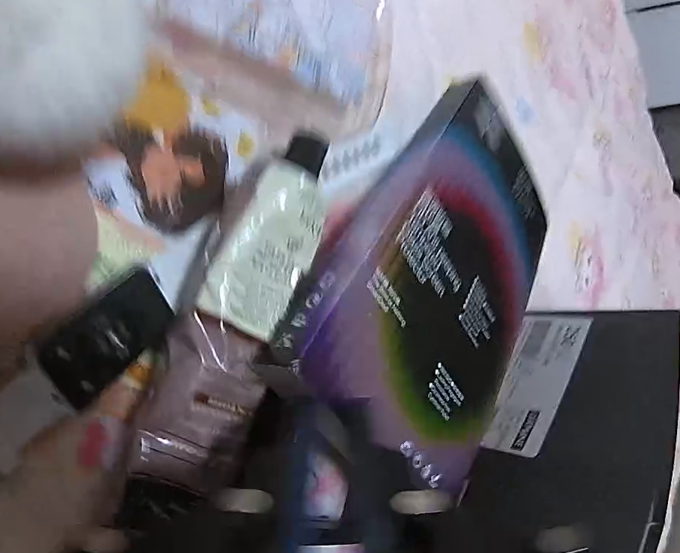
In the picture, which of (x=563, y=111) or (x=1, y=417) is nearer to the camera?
(x=1, y=417)

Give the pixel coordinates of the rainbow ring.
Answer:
[427,300]

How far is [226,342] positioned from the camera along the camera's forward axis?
4.45 inches

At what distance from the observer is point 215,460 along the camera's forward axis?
111 millimetres

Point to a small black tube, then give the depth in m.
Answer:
(104, 338), 0.100 m

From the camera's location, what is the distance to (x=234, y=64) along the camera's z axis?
0.125 m

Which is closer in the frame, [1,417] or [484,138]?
[1,417]

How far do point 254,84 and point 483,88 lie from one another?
0.121m

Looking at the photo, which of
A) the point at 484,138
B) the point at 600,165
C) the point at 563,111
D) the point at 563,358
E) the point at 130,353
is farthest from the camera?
the point at 600,165

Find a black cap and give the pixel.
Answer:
(306, 153)

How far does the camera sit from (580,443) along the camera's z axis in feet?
0.597

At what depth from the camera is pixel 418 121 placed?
189 millimetres

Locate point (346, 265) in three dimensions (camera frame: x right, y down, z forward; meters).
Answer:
(0.002, -0.003, 0.138)

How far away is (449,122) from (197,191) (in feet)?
0.351

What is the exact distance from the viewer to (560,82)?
1.127 ft

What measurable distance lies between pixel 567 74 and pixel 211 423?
1.394 feet

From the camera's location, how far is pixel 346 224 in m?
0.153

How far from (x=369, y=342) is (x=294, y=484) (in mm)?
56

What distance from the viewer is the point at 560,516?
159 millimetres

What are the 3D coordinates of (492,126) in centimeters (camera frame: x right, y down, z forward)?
(7.1, -7.0, 20.0)

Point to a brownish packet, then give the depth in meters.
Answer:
(209, 413), 0.110 meters
